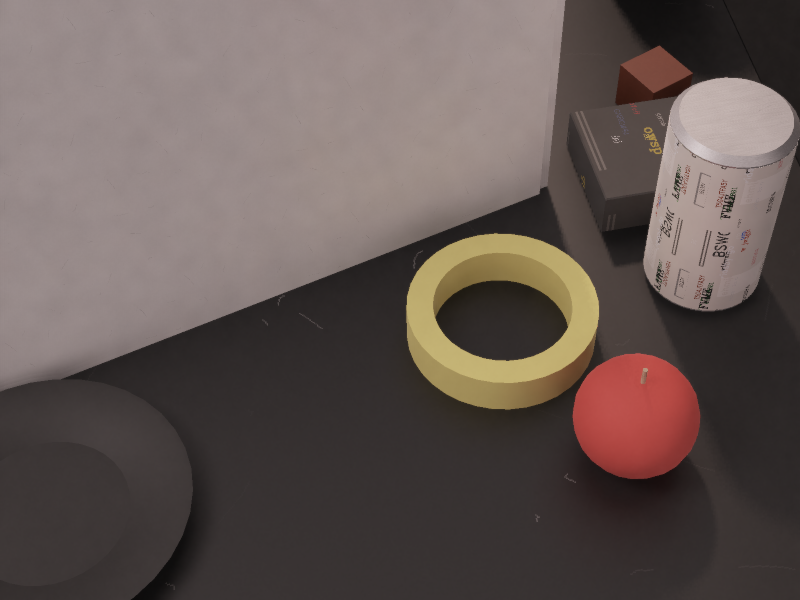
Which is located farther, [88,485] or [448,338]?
[448,338]

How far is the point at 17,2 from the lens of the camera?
58.6 cm

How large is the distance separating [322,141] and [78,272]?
5.59 inches

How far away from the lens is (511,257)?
791 mm

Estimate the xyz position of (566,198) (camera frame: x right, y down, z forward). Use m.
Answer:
(0.101, -0.061, 0.847)

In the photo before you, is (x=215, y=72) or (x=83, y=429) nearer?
(x=215, y=72)

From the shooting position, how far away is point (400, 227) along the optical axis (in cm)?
81.1

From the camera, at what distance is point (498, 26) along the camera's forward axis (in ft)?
2.395

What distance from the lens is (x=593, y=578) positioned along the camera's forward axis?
686 mm

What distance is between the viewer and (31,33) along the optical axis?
600 millimetres

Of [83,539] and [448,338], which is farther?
[448,338]

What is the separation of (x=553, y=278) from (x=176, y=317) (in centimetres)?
21.1

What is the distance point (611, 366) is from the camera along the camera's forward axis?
0.700 meters

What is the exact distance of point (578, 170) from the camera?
857 millimetres

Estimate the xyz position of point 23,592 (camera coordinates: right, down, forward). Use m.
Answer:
(-0.182, 0.141, 0.678)

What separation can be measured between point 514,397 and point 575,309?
61mm

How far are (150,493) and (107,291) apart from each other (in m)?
0.109

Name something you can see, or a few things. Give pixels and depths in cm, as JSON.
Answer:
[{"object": "cube", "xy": [651, 77], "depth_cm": 86.8}, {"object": "can", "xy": [719, 192], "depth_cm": 71.3}]
